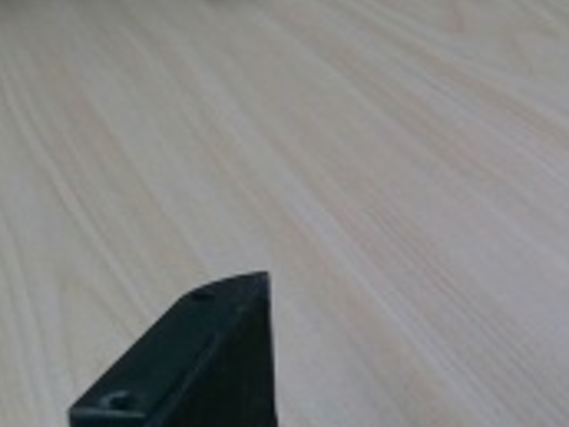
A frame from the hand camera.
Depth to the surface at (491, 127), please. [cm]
About 23.3 cm.
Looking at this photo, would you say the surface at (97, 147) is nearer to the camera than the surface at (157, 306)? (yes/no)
No.
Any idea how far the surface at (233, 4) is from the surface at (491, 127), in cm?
About 15.0 cm.
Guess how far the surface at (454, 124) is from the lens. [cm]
About 23.9 cm.
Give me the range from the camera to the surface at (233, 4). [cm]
About 33.6 cm.
